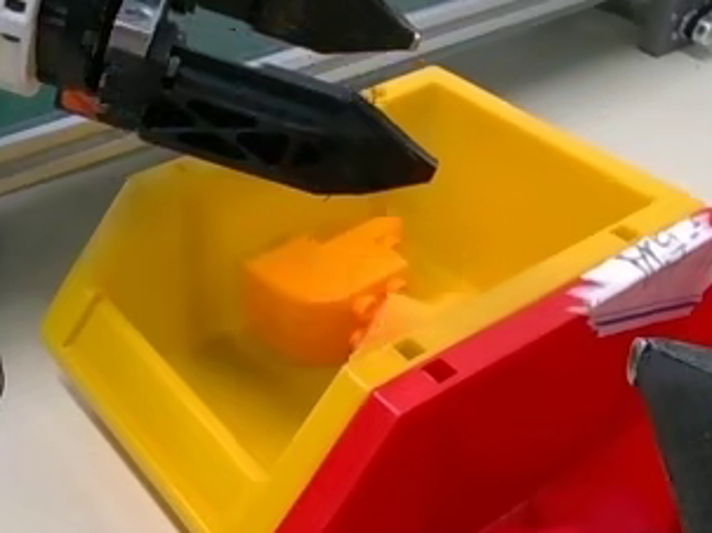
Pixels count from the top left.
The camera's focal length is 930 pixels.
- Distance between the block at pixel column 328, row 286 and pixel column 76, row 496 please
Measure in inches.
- Somewhere around 4.3 inches.
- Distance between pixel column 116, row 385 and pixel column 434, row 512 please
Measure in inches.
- Somewhere around 4.1 inches.
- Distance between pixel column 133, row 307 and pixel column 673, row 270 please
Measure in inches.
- Somewhere around 6.5 inches.
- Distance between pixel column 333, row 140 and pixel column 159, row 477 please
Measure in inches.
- Somewhere around 4.2 inches.
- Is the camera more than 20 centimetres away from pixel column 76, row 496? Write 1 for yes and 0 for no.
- 1
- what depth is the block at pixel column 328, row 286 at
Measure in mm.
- That's 318 millimetres.
